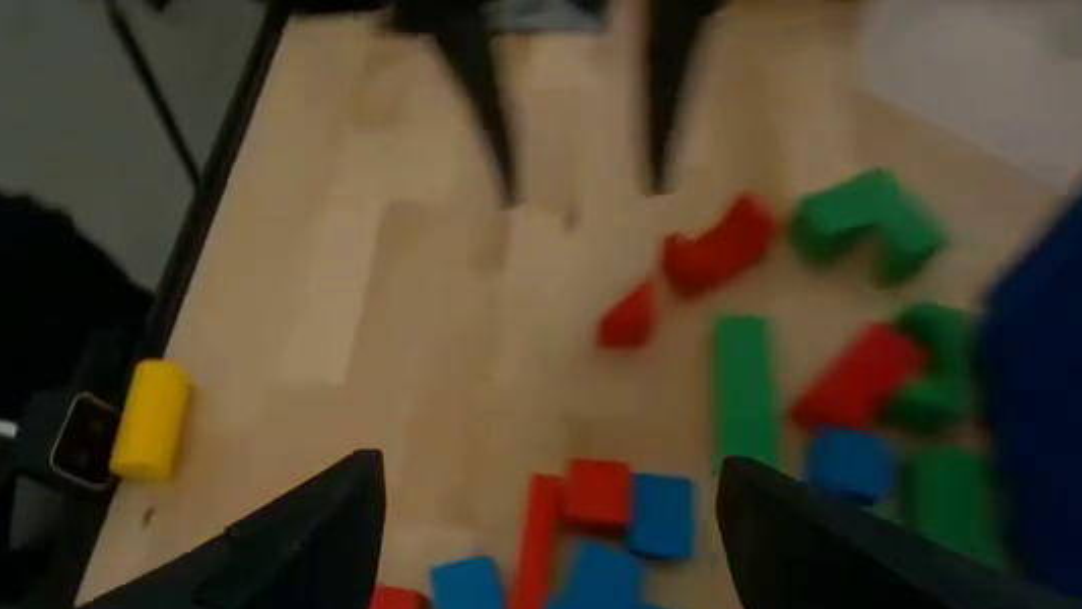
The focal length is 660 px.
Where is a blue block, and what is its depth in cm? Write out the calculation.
Location: (467, 579)
Edges: (435, 600), (503, 589)
Span in pixels = √((503 − 435)² + (600 − 589)²) = 69 px
Actual span ≈ 3.1 cm
Depth = focal length × actual span / span in pixels = 660 × 3.1 / 69 = 29.7 cm
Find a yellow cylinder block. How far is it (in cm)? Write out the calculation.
Location: (143, 459)
Edges: (138, 479), (167, 363)
Span in pixels = √((167 − 138)² + (479 − 363)²) = 120 px
Actual span ≈ 6.5 cm
Depth = focal length × actual span / span in pixels = 660 × 6.5 / 120 = 35.8 cm
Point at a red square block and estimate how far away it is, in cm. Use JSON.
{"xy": [398, 605], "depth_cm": 29.7}
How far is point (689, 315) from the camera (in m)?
0.386
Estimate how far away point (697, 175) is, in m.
0.432
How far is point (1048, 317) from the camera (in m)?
0.283
